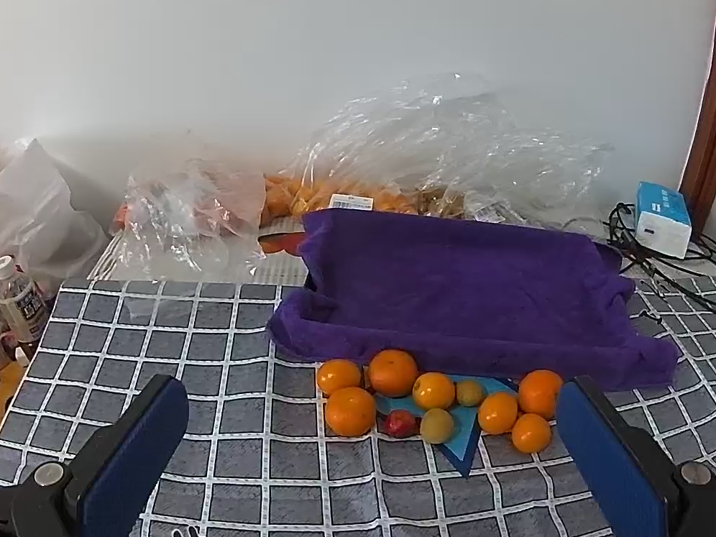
the large orange at column 350, row 410 physical width (meters): 0.04
front-most of the white plastic bag at column 14, row 209, the red fruit: red fruit
greater camera distance (the purple towel at column 482, row 300, the large orange at column 350, row 410): purple towel
